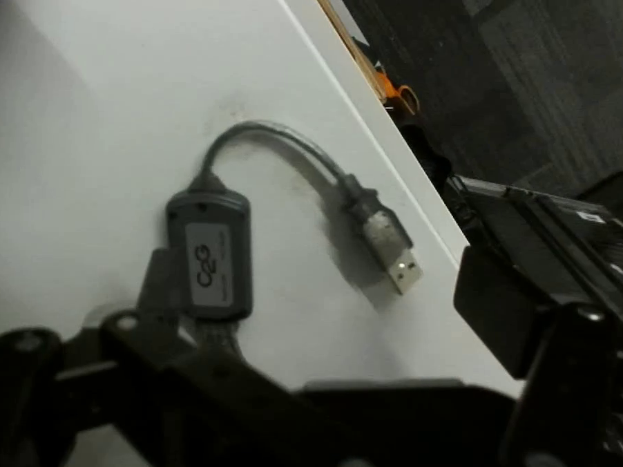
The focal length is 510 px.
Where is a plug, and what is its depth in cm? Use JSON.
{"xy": [377, 225], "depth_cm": 19.0}
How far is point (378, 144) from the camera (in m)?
0.18
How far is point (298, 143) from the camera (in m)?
0.18
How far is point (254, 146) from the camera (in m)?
0.19
